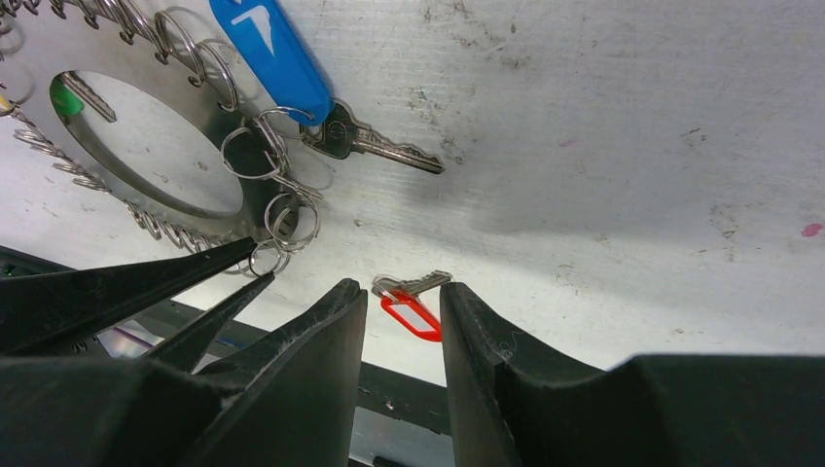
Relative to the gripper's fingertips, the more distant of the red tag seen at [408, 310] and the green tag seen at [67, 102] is the green tag.
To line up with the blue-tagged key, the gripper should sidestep left.
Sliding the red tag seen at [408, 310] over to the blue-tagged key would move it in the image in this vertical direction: up.
